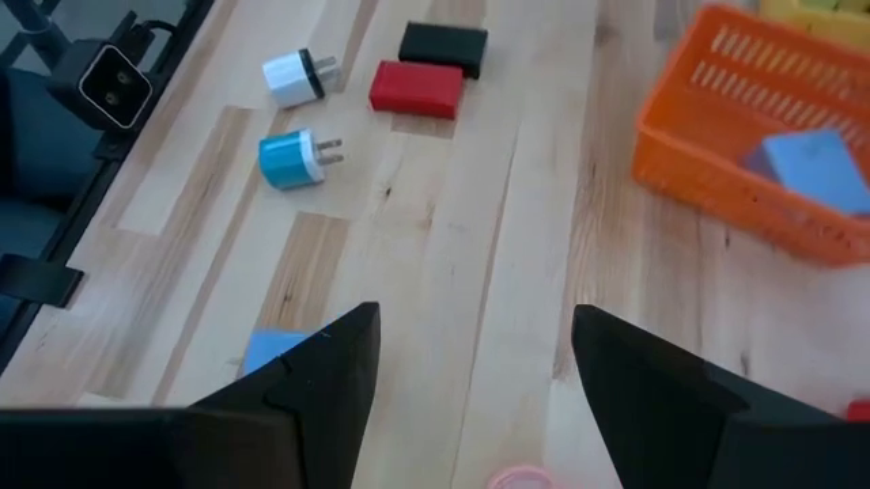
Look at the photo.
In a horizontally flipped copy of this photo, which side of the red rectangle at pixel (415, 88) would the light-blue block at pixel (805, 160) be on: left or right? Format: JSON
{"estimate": "left"}
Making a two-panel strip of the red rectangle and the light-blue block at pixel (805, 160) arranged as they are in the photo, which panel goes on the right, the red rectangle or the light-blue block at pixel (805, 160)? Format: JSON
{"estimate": "the light-blue block"}
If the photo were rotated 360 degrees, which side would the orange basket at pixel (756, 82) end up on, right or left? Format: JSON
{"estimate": "right"}
